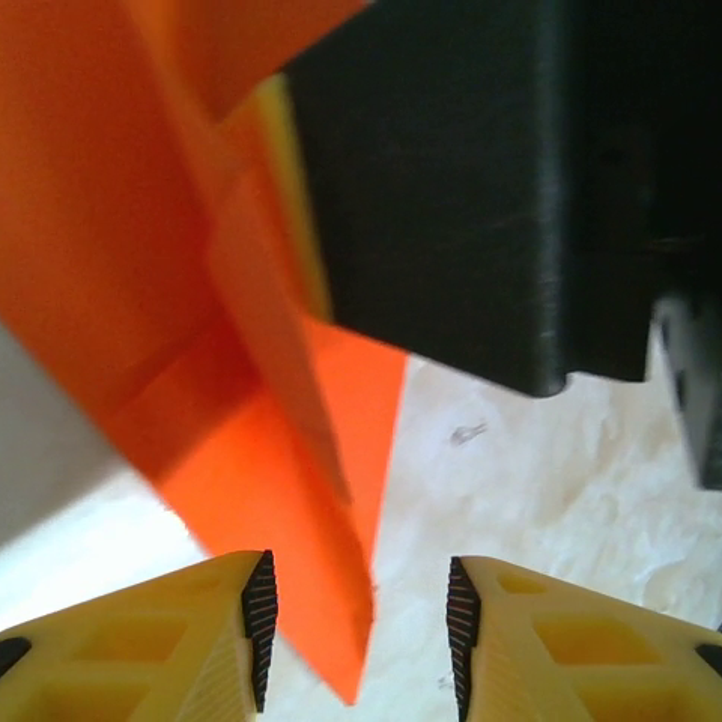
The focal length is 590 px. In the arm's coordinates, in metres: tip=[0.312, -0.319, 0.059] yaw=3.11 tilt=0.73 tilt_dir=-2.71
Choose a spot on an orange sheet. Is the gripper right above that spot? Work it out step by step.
Orange sheet: at (69, 158)
Spot straight below the gripper: (236, 500)
Offset right in the picture: about -0.029 m
Offset up in the picture: about 0.067 m
Picture right, in the arm's axes = (cos(yaw), sin(yaw)) = (cos(3.11), sin(3.11)) = (-1.000, 0.032)
Picture up, in the arm's axes = (-sin(yaw), cos(yaw)) = (-0.032, -1.000)
Move = offset right * picture right + offset up * picture up = -0.029 * (-1.000, 0.032) + 0.067 * (-0.032, -1.000) = (0.027, -0.068) m
Target = tip + move = (0.312, -0.319) + (0.027, -0.068) = (0.339, -0.387) m
Distance to move = sqrt(0.027^2 + (-0.068)^2) = 0.073 m
Lined up (within 0.02 m)? 0.073 >= 0.02, so no
